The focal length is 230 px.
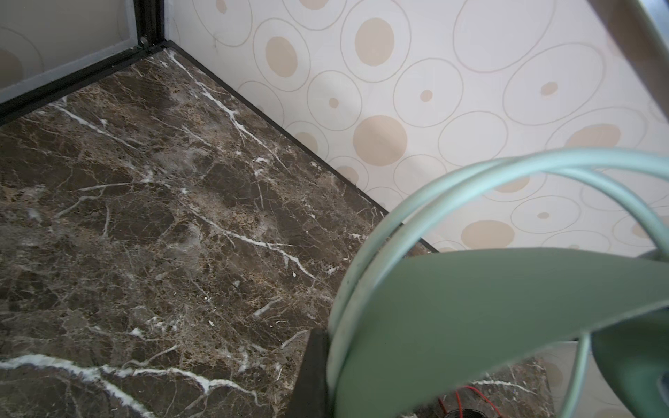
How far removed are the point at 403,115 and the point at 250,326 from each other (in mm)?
389

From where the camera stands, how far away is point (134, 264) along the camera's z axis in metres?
0.262

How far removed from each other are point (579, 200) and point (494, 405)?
0.404 m

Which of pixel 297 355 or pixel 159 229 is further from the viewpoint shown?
pixel 297 355

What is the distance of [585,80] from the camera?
0.305 m

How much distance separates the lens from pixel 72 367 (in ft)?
0.691

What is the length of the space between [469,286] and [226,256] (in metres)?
0.310

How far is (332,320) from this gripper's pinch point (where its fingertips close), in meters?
0.016

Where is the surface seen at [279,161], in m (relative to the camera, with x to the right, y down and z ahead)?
(-0.095, -0.081, 0.429)

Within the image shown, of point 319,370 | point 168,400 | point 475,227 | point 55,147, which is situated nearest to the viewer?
point 319,370

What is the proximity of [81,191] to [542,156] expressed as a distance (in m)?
0.394

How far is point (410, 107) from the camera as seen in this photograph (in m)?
0.397

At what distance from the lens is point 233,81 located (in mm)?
454

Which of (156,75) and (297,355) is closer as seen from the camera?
(297,355)

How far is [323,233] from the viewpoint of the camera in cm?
41.6

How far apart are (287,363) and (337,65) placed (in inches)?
16.58

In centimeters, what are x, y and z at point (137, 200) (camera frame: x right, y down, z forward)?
(-23.9, -1.0, 28.7)

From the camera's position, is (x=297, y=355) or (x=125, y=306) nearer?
(x=125, y=306)

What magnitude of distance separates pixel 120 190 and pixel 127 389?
20.1 cm

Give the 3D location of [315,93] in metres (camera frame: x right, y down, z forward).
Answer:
(-0.029, -0.197, 0.427)

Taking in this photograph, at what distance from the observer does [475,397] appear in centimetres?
45.3

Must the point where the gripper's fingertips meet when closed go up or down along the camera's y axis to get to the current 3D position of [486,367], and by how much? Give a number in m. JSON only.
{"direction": "up", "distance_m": 0.020}

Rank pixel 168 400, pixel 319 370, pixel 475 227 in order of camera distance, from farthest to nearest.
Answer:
pixel 475 227 > pixel 168 400 > pixel 319 370

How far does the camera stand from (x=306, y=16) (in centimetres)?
34.9

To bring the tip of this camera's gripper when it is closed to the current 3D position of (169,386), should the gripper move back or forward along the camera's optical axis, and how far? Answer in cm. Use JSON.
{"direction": "forward", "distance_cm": 14.4}

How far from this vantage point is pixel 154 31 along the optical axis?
40.3 cm

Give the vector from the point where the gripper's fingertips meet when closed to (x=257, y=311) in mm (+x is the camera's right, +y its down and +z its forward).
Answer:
(-97, 76, 215)
